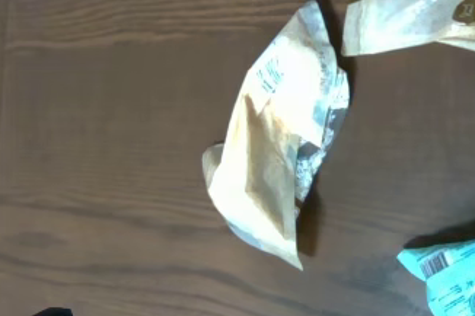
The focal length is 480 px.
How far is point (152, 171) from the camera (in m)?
0.491
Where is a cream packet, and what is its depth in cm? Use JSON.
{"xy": [261, 166], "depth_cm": 38.0}
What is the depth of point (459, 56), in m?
0.367
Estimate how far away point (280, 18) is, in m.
0.434
